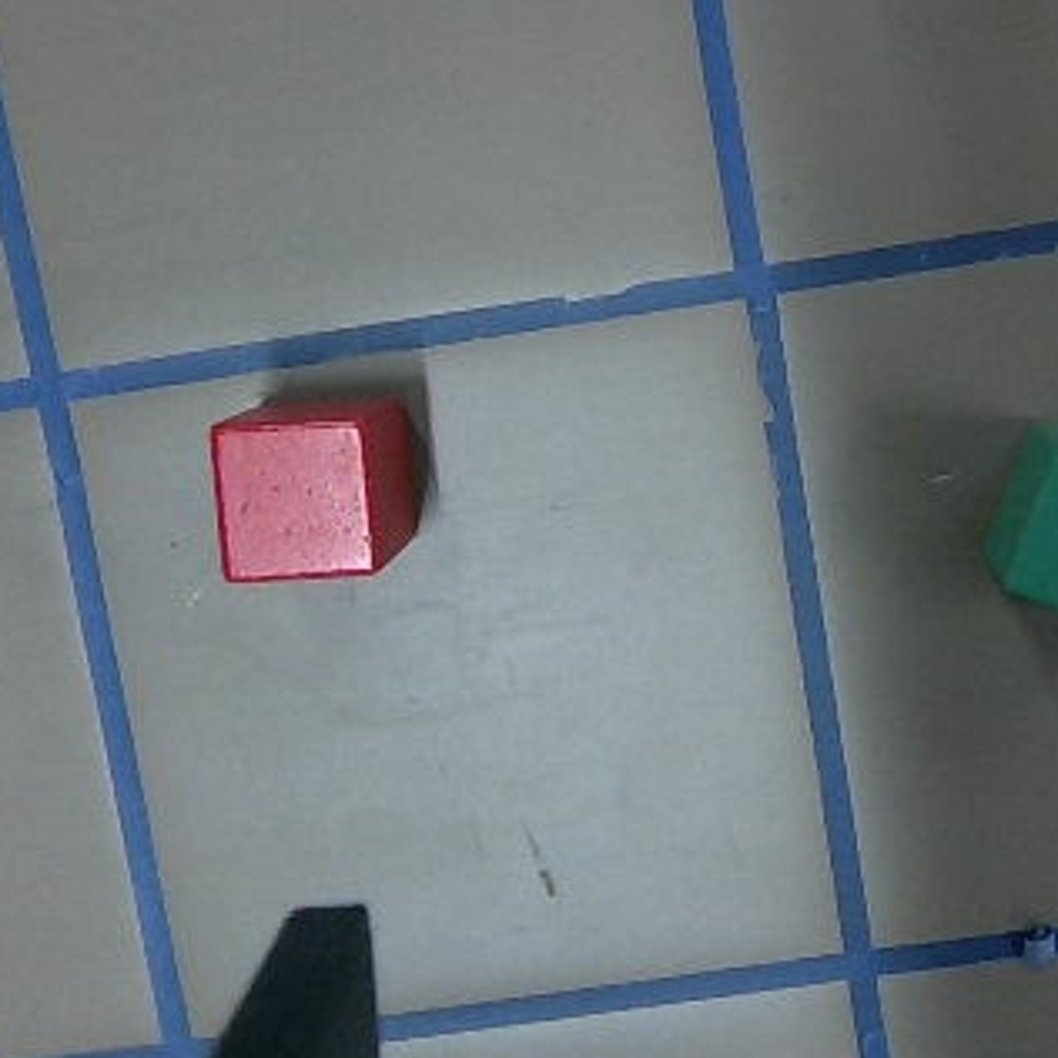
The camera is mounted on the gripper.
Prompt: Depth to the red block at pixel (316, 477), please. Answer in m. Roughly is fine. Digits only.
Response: 0.47

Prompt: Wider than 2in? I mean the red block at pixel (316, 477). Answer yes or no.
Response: yes

